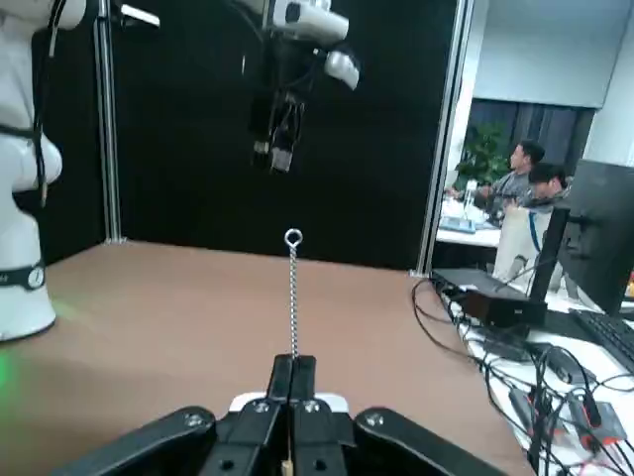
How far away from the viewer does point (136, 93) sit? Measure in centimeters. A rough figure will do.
About 127 centimeters.

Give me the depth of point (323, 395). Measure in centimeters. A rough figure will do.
About 13 centimeters.

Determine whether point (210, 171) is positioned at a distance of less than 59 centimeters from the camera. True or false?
False.

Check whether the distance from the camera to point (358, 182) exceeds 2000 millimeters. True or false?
False.

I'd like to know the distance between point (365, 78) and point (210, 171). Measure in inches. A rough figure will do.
About 24 inches.

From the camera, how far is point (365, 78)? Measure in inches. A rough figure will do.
About 48 inches.

